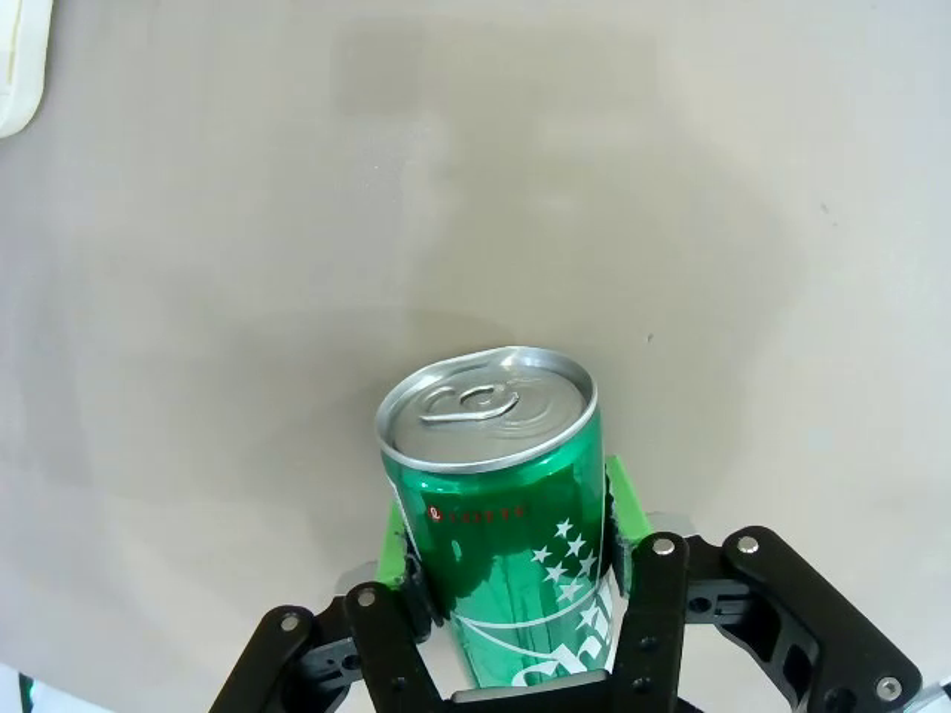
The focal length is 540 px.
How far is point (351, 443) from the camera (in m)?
0.16
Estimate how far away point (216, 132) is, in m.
0.12
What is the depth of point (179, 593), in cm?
18.9
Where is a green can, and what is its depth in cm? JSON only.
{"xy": [491, 434], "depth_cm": 11.2}
